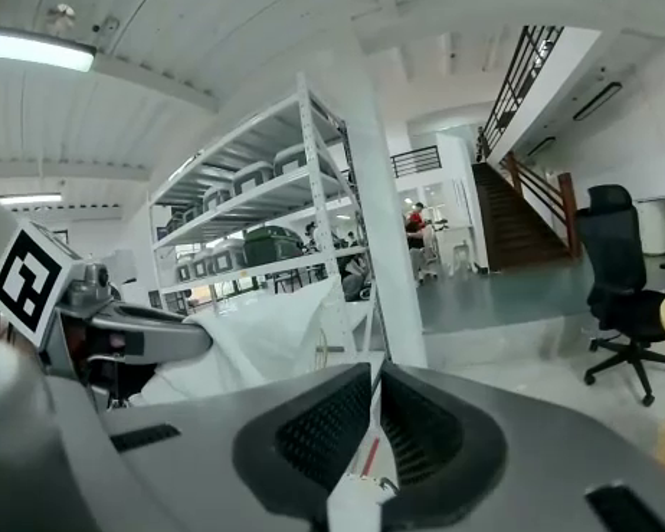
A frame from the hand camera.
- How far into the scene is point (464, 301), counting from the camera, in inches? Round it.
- 72 inches
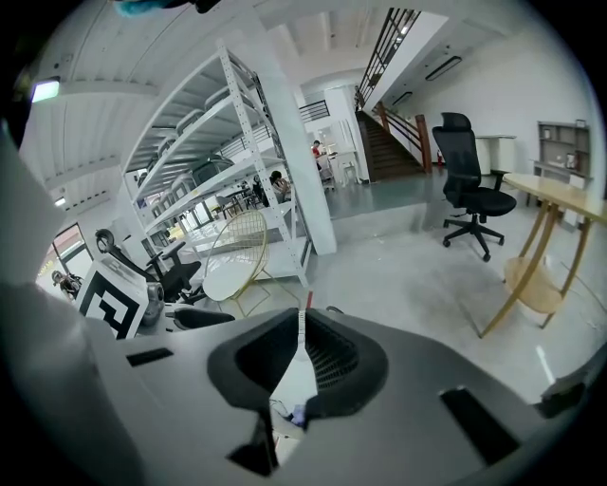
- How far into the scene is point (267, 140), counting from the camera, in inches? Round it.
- 226 inches
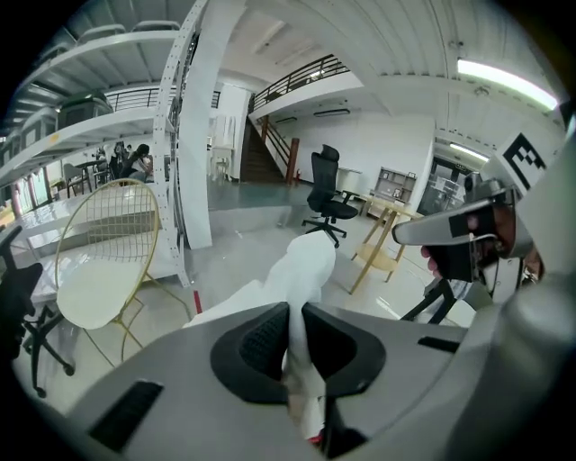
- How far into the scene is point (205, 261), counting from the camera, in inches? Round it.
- 40 inches
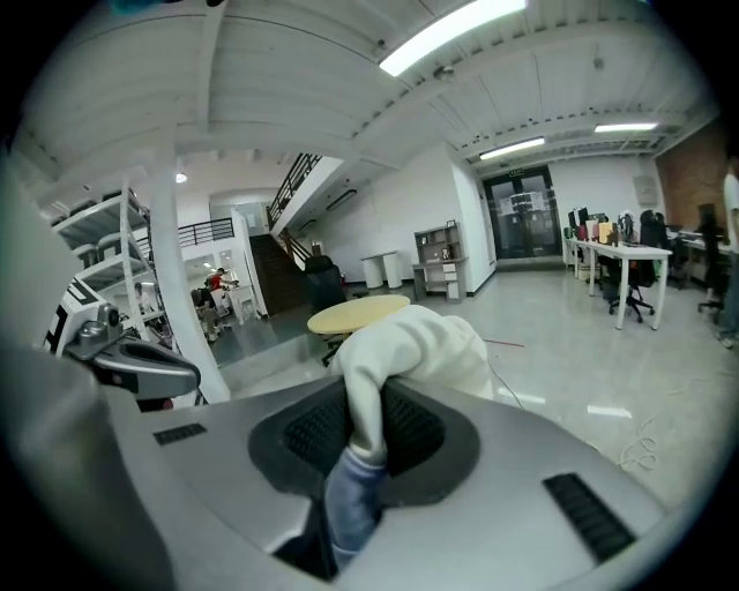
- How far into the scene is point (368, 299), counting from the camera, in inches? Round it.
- 48 inches
